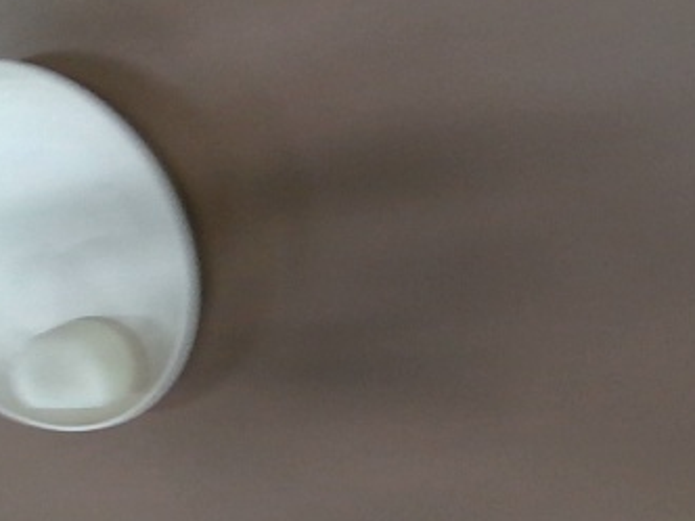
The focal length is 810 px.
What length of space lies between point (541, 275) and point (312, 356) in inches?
4.82

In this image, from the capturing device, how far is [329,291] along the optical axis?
394mm

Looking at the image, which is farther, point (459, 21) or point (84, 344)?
point (84, 344)

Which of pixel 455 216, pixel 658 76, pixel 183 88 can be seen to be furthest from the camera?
pixel 183 88

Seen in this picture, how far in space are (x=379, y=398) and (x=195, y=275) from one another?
4.44 inches

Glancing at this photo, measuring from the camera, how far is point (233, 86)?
37.7 cm

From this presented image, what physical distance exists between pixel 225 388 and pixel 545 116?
0.714ft

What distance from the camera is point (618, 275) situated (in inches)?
13.63

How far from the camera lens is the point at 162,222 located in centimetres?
39.9

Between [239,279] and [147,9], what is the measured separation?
0.441 ft

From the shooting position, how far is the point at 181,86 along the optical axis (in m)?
0.386

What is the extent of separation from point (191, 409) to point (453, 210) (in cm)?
18.8

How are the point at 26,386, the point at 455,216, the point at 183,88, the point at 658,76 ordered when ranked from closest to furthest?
the point at 658,76 → the point at 455,216 → the point at 183,88 → the point at 26,386

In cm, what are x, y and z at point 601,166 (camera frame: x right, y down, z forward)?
(10.5, -3.9, 33.5)

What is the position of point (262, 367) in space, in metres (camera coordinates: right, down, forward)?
(-0.044, 0.056, 0.421)

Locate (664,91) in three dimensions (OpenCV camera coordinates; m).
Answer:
(0.125, -0.066, 0.318)

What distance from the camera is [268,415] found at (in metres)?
0.429

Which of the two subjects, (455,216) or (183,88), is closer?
(455,216)

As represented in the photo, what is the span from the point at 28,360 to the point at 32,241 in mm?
64

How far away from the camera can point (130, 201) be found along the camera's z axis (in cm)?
40.2

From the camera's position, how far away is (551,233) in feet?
1.148

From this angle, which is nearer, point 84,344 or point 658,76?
point 658,76

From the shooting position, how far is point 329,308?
0.397 m
